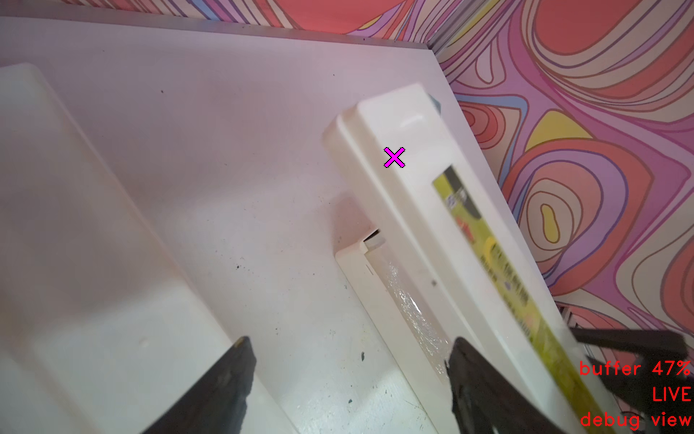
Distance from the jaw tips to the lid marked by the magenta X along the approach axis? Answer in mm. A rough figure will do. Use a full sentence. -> For the fingertips to be even with the lid marked by the magenta X, the arm must advance 66 mm.
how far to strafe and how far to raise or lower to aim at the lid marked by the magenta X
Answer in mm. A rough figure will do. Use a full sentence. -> To face the lid marked by the magenta X head-on, the hand should translate 25 mm to the right and 54 mm up.
